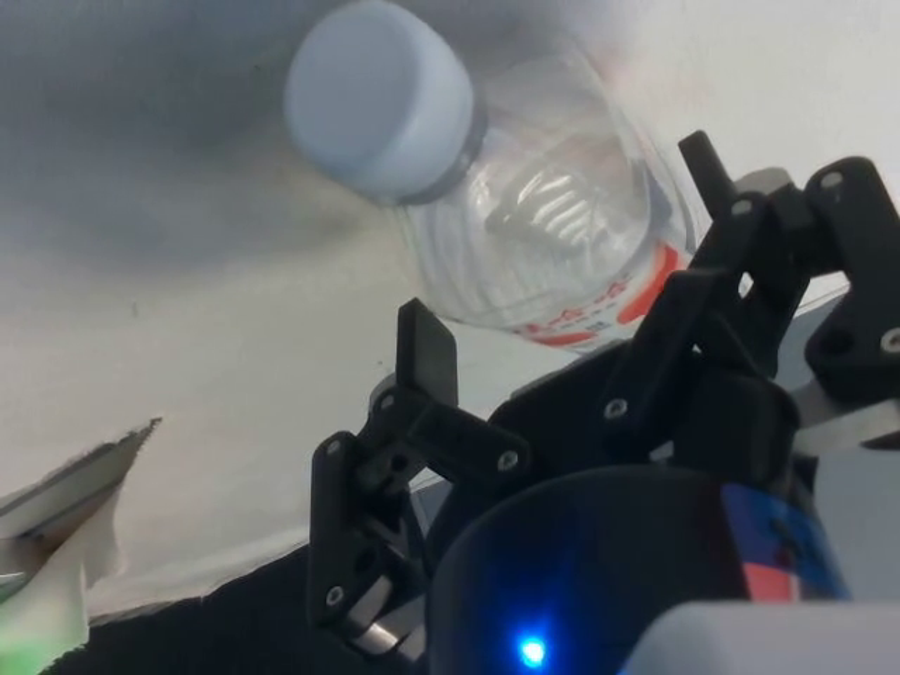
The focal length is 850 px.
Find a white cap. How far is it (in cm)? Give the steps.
Pixel: (380, 97)
Edge pixels: (303, 45), (458, 158)
Size in pixels = √((458 − 303)² + (158 − 45)²) = 192 px
Real size ≈ 3.4 cm
Depth = focal length × real size / size in pixels = 850 × 3.4 / 192 = 15.1 cm
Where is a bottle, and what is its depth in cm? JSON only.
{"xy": [542, 214], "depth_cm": 17.9}
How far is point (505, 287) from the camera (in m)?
0.193
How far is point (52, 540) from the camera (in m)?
0.482
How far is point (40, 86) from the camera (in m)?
0.167
